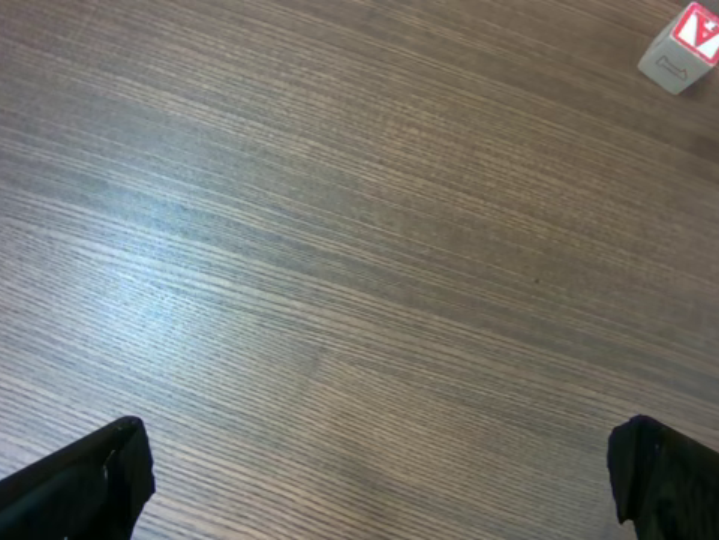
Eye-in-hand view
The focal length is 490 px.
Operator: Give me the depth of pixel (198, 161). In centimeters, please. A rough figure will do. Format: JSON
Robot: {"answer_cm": 25}
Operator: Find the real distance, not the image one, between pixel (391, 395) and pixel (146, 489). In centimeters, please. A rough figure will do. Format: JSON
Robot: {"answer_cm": 15}
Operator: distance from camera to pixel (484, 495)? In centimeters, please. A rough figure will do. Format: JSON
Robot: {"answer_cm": 23}
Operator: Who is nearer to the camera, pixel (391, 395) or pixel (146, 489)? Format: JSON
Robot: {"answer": "pixel (146, 489)"}
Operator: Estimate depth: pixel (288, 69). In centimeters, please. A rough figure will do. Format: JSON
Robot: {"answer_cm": 27}
